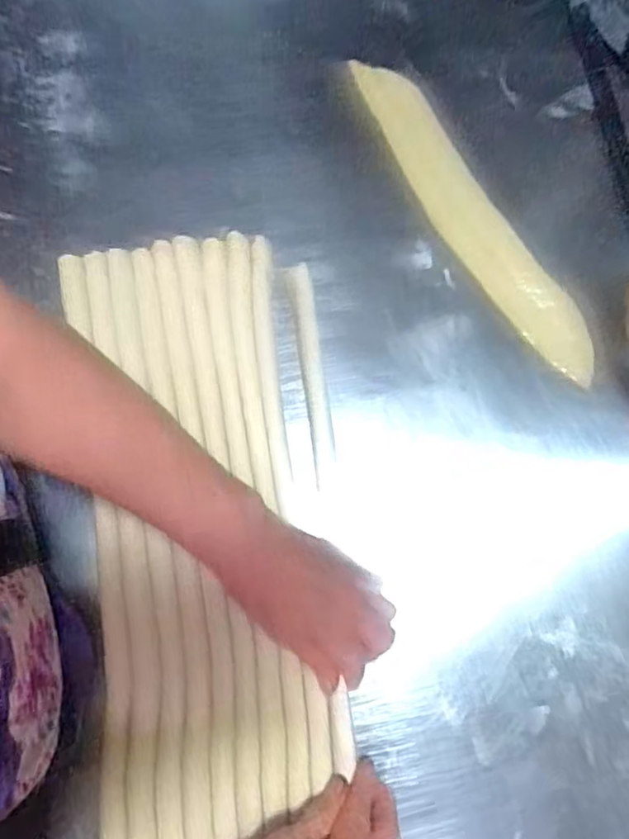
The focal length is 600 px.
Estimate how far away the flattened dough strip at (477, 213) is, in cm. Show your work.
Edges: (349, 61), (589, 388)
True size ≈ 34.9 cm
Apparent size = sqrt((589 - 349)^2 + (388 - 61)^2) = 406 px
Depth = focal length * true size / apparent size = 600 * 34.9 / 406 = 51.6 cm
